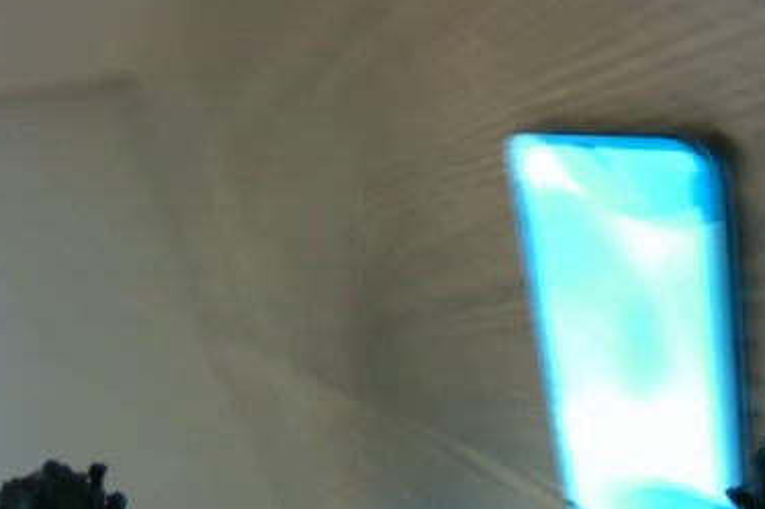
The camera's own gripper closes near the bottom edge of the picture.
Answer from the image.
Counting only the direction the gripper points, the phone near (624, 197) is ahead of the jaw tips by 3.0 inches.
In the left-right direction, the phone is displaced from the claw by 1.8 inches right.
